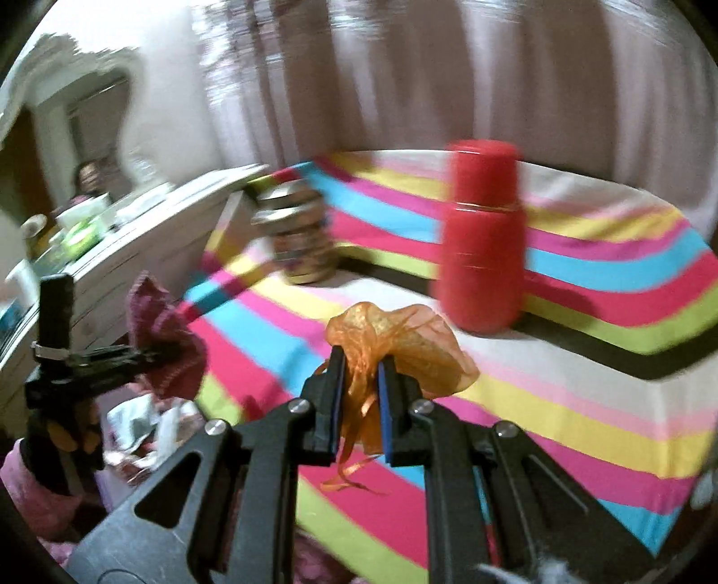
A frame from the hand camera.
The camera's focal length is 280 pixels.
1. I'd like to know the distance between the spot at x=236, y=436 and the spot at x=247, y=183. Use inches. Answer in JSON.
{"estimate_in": 25.1}
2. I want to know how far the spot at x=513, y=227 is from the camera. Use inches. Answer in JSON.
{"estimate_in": 10.1}
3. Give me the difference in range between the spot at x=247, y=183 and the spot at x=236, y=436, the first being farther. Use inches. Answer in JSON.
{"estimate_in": 20.4}
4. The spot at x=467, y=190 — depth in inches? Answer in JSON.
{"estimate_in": 10.0}
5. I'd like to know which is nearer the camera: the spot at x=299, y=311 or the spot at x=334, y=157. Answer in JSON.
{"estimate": "spot at x=299, y=311"}
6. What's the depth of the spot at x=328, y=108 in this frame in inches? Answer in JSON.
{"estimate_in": 23.9}
